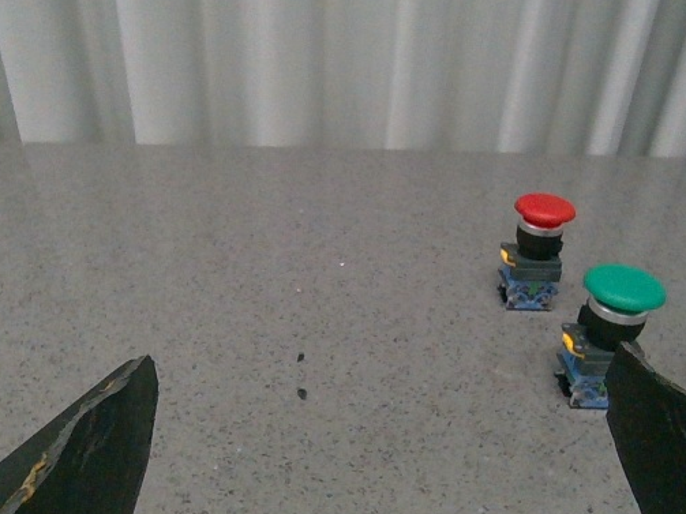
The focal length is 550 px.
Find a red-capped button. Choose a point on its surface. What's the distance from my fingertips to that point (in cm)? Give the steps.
Where the fingertips would meet: pixel (370, 369), depth: about 10.2 cm
Red-capped button: pixel (546, 212), depth: about 35.0 cm
Forward = object depth - fingertip depth = 35.0 - 10.2 = 24.8 cm
Right of the fingertips: about 13.5 cm
Down from the fingertips: about -4.9 cm
Straight-line distance = sqrt(forward^2 + right^2 + down^2) = sqrt(24.8^2 + 13.5^2 + (-4.9)^2) = 28.7 cm
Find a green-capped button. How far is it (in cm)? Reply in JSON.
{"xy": [625, 288], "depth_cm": 27.2}
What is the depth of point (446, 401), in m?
0.31
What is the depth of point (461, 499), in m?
0.25
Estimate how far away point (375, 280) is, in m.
0.42
